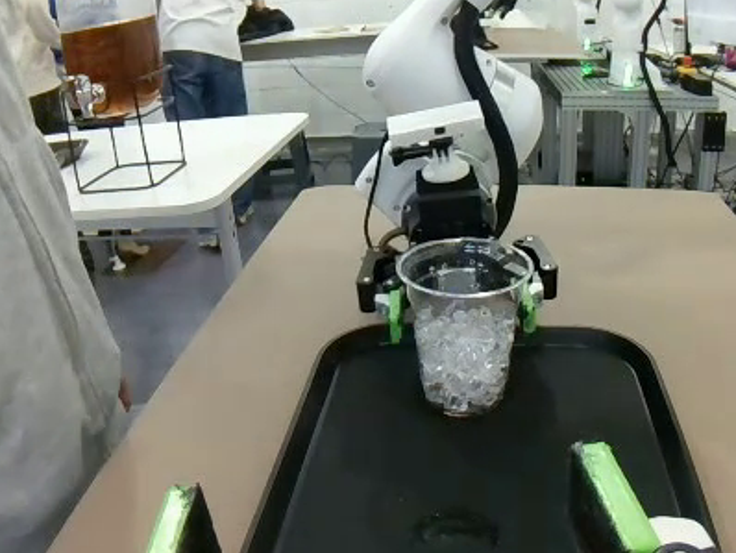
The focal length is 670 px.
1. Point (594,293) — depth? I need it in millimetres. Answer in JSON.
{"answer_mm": 621}
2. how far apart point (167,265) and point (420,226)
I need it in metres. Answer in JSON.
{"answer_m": 2.552}
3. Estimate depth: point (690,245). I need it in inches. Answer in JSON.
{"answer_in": 27.7}
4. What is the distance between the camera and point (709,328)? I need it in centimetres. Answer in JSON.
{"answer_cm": 54.8}
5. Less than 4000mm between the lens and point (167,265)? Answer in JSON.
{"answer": true}
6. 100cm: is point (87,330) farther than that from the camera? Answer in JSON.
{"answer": false}
